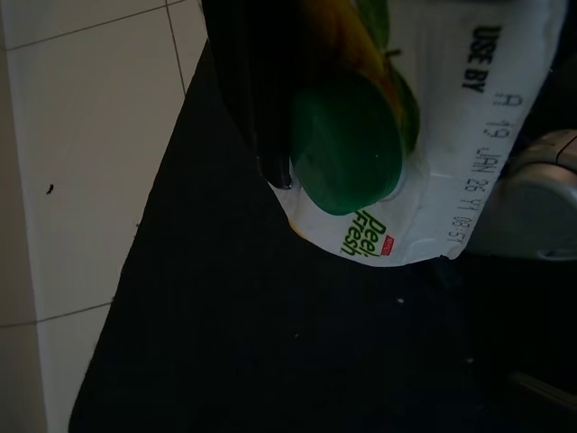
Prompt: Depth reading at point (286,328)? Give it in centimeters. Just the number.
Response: 43.9

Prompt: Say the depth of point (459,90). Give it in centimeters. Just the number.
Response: 8.4

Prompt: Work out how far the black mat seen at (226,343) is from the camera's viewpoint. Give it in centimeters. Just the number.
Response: 44.8

